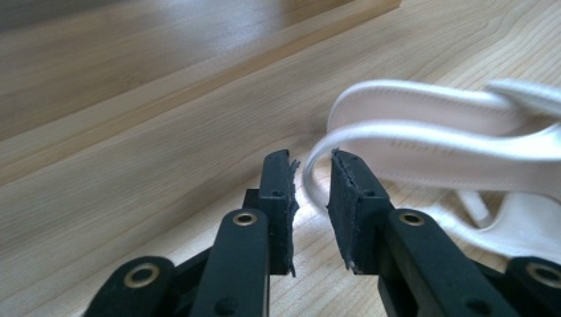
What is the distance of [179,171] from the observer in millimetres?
153

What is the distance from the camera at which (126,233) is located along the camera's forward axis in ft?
0.43

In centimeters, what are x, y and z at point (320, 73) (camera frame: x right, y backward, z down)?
(3.0, -20.6, -6.1)

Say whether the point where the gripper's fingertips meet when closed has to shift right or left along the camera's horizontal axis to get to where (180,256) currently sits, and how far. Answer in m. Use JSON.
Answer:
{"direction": "left", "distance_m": 0.055}

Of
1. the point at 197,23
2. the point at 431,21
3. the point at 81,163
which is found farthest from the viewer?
the point at 431,21

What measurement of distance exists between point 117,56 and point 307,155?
15.0 cm

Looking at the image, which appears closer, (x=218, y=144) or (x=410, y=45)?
(x=218, y=144)

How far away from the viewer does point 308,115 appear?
18.2 cm

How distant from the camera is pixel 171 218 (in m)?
0.14

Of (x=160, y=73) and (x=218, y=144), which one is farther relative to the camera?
(x=160, y=73)

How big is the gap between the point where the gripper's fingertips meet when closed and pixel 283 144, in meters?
0.06

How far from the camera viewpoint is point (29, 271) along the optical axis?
121mm

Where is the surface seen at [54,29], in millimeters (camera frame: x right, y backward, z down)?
(-166, -210, -95)

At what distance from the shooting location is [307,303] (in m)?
0.12

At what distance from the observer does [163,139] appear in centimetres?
16.4

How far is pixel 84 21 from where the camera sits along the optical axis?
0.715 ft

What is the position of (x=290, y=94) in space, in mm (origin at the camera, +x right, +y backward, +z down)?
(7, -192, -42)

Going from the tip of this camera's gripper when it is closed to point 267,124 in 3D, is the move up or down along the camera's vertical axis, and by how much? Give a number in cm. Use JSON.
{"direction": "up", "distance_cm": 2.7}

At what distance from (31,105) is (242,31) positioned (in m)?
0.15

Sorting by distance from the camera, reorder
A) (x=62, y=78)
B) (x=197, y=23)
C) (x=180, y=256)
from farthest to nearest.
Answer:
1. (x=197, y=23)
2. (x=62, y=78)
3. (x=180, y=256)

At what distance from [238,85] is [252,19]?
0.251 ft

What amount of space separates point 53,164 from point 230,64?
119mm

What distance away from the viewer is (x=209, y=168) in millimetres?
155

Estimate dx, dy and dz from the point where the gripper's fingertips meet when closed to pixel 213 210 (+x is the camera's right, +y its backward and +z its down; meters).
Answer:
(-0.043, -0.029, 0.019)

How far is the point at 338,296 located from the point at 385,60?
0.578 feet

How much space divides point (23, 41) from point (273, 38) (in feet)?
0.58
